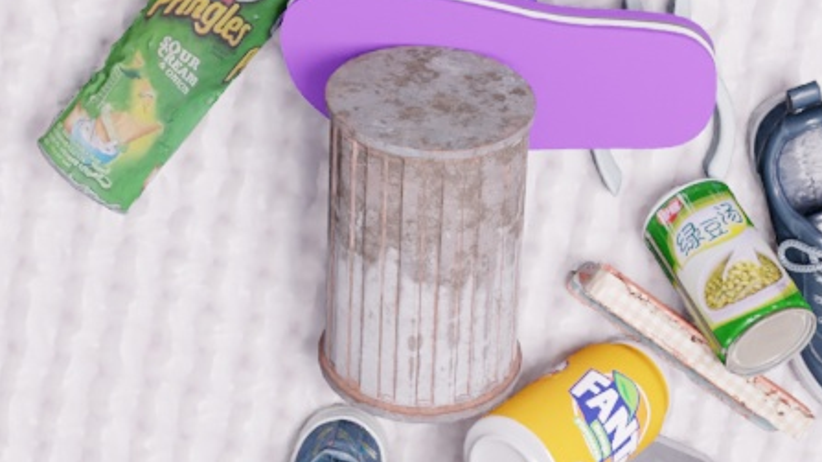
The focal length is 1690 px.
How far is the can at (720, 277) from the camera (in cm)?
109.5
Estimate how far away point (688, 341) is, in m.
1.11
